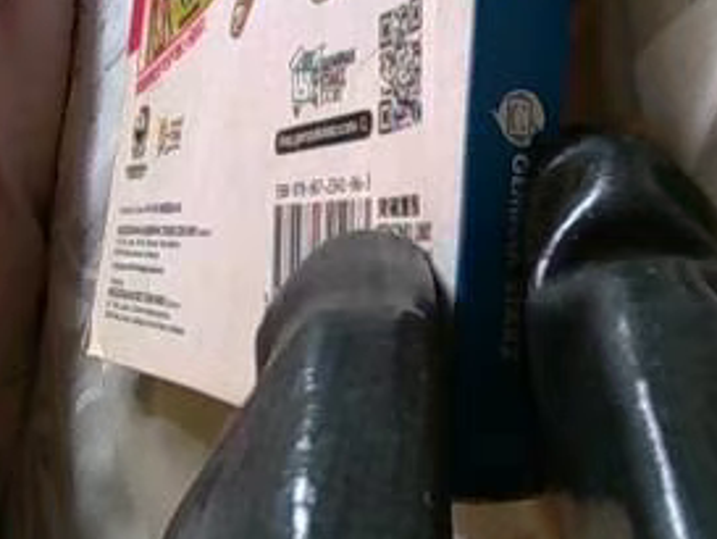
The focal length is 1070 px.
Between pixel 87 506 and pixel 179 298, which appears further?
pixel 87 506

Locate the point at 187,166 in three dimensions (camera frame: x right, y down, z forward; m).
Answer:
(-0.030, -0.018, 0.193)

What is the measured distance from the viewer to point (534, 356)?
8.6cm

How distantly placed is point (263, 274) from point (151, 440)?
0.11 m

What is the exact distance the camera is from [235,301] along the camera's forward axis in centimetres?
15.7

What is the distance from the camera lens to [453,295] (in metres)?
0.09

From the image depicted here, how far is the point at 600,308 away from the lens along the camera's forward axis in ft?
0.27

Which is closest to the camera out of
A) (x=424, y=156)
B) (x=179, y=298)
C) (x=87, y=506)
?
(x=424, y=156)

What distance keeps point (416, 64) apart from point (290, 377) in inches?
1.76

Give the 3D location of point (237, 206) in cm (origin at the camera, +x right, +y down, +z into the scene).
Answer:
(-1.8, -0.9, 16.2)

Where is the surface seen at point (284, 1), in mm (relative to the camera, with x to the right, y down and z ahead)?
(-11, -39, 156)

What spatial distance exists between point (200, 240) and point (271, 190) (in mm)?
35

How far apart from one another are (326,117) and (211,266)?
48mm

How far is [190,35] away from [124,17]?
0.09m

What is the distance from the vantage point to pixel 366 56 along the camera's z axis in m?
0.12

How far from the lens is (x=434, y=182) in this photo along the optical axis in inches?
3.94

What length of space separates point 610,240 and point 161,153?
140 mm

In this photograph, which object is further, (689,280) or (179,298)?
(179,298)

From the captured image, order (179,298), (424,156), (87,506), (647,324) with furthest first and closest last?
(87,506) > (179,298) > (424,156) > (647,324)

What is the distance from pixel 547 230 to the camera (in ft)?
0.29

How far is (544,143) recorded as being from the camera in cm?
9.9

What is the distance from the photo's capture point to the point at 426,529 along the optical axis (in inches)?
2.49
